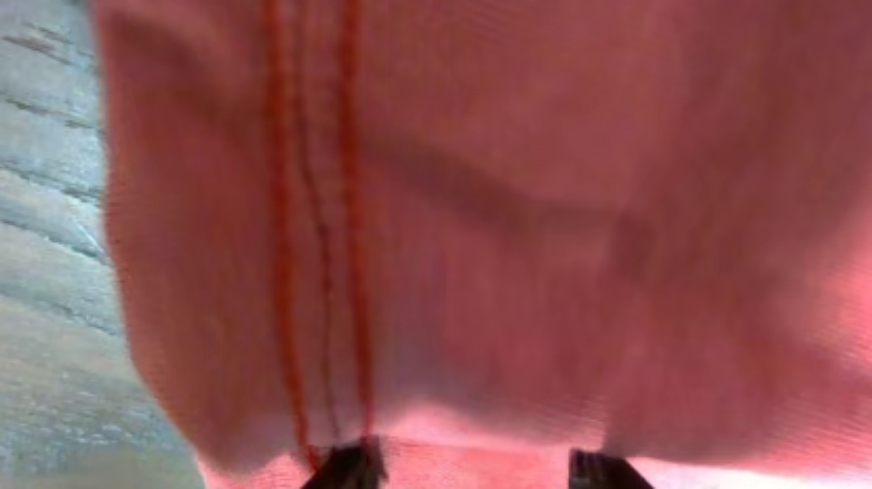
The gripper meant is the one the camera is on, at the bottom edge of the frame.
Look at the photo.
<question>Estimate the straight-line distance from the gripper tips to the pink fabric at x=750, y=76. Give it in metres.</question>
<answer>0.06 metres.</answer>
